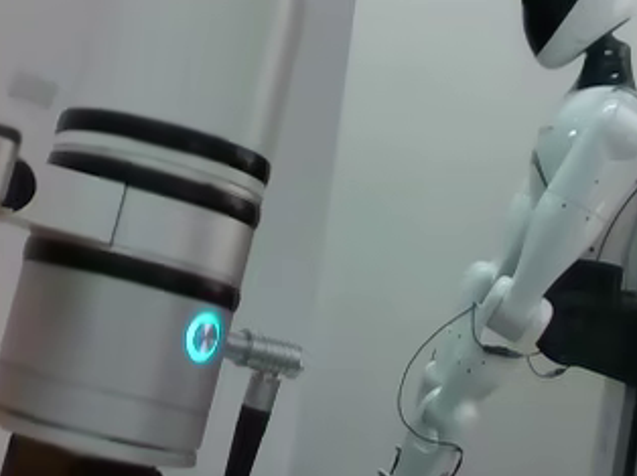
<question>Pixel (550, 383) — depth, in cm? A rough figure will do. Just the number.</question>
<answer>227</answer>
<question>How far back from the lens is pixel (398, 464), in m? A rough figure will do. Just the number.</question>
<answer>2.00</answer>
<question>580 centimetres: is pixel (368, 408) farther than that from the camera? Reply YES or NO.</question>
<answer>NO</answer>
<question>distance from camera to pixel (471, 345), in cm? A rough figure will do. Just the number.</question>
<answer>191</answer>
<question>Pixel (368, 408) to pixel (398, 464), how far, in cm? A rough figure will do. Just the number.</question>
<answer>51</answer>
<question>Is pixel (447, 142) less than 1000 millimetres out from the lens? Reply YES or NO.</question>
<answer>NO</answer>
